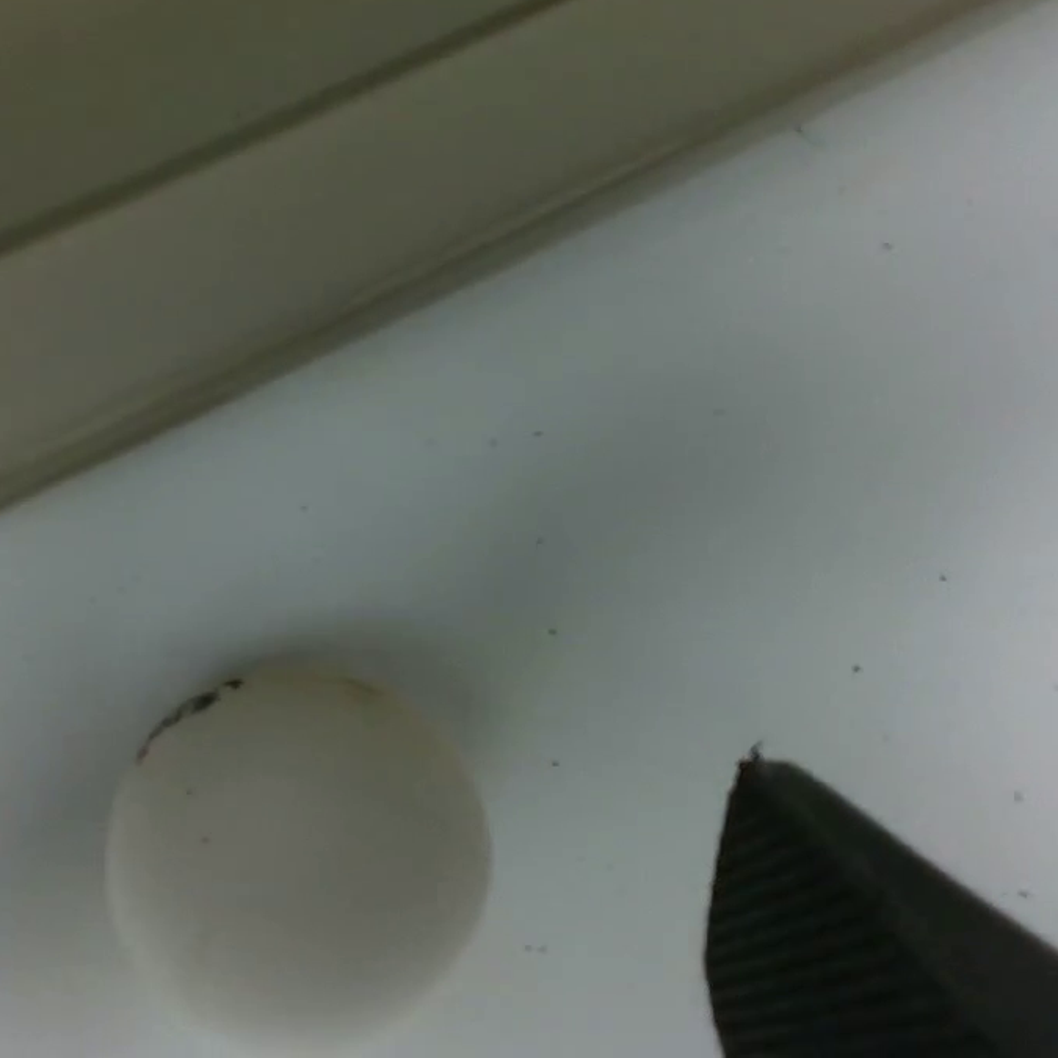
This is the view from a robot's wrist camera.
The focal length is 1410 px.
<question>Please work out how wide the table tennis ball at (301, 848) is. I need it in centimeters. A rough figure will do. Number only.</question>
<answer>4</answer>
